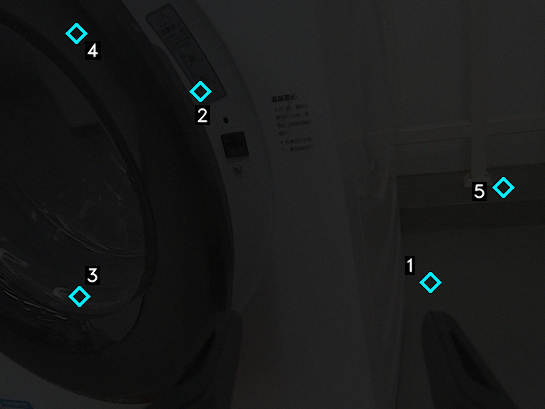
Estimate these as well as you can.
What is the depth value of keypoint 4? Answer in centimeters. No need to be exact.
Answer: approximately 40 cm
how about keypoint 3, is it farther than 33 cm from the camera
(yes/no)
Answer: yes
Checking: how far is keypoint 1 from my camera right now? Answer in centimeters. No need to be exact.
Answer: approximately 103 cm
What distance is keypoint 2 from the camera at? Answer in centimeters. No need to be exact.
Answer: approximately 43 cm
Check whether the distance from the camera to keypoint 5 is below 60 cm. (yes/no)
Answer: no
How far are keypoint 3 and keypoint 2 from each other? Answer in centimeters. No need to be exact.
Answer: approximately 30 cm
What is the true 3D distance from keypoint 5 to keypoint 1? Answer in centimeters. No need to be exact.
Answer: approximately 41 cm
